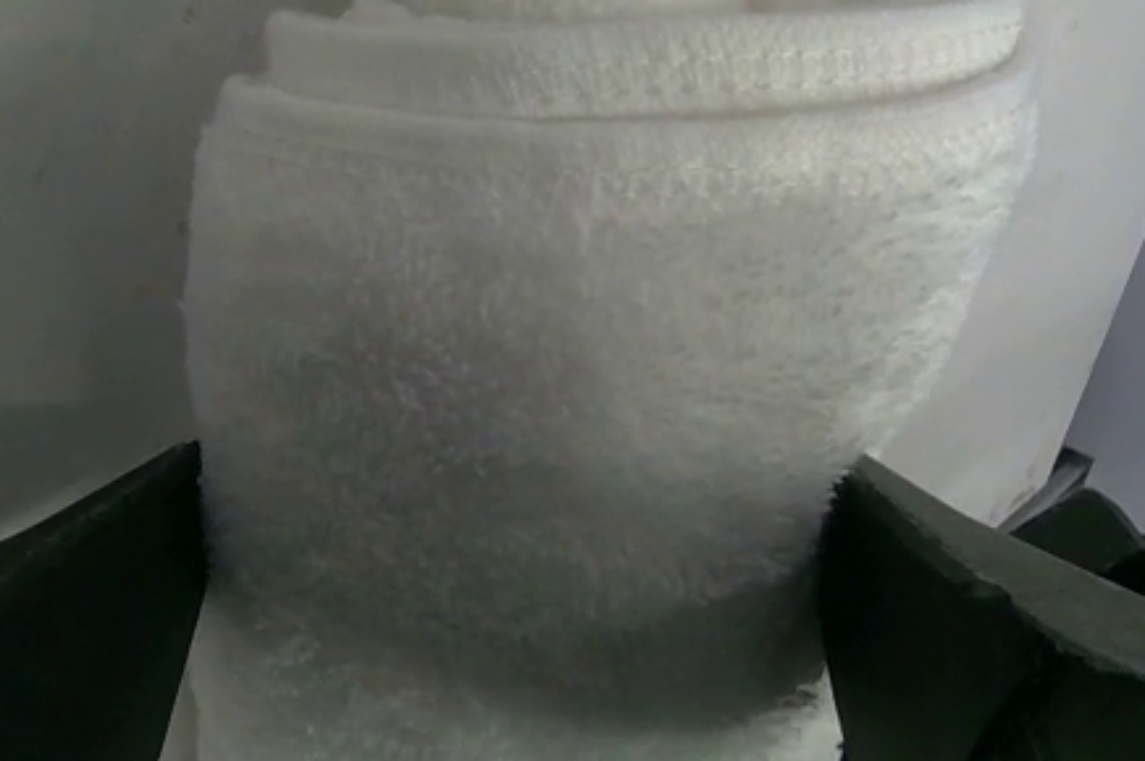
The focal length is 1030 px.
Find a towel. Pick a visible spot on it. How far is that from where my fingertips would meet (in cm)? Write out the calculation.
Where the fingertips would meet: at (509, 453), depth ≈ 14.8 cm
Towel: at (592, 237), depth ≈ 9.9 cm
Ahead = object depth - fingertip depth = 9.9 - 14.8 = -4.9 cm
Right of the fingertips ≈ 1.1 cm
Down from the fingertips ≈ -2.9 cm
Straight-line distance = √(ahead² + right² + down²) = √((-4.9)² + 1.1² + (-2.9)²) = 5.8 cm
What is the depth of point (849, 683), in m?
0.12
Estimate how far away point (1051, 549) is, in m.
0.21
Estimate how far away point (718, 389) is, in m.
0.11
